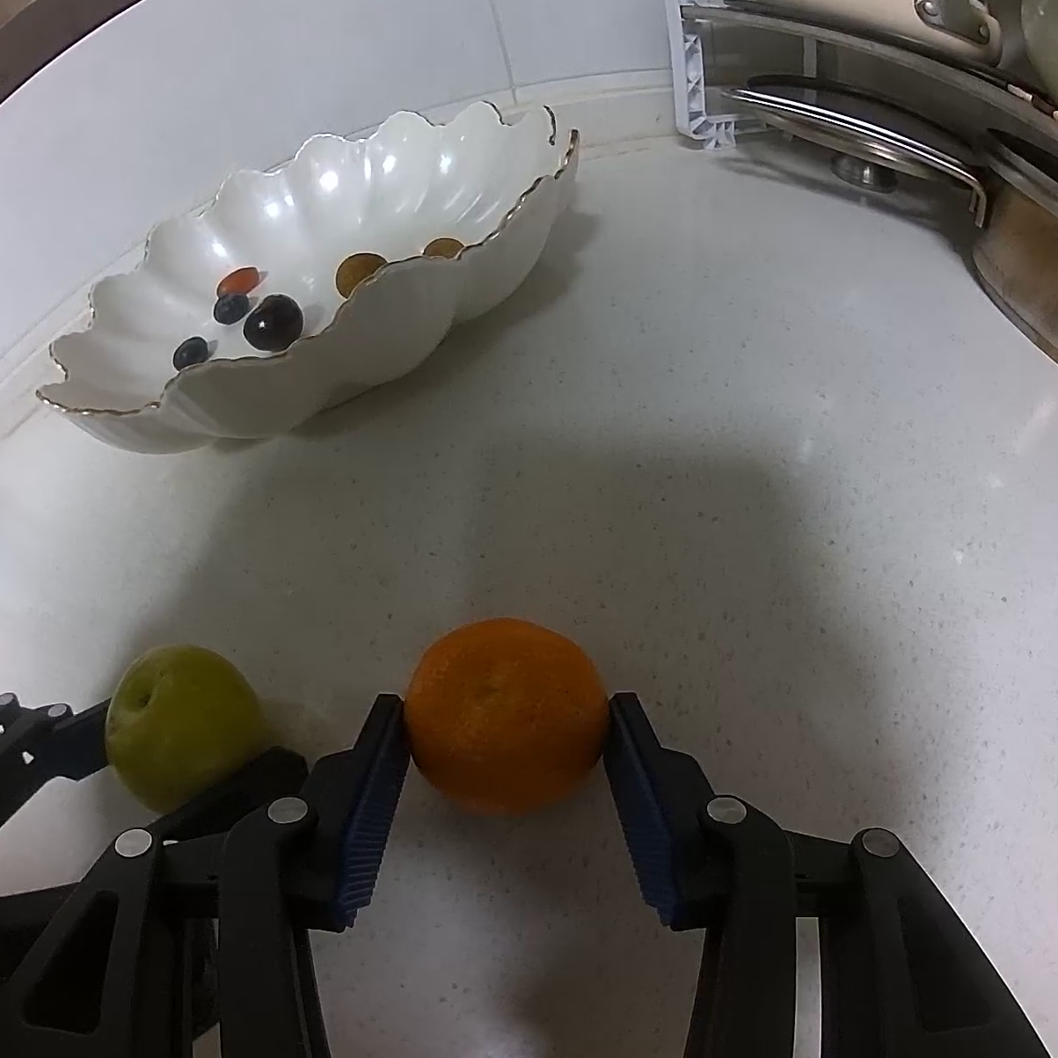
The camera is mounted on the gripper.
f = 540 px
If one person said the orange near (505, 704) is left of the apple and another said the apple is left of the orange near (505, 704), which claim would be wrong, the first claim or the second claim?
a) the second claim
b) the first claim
b)
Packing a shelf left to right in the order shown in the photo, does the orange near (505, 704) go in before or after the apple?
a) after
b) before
a)
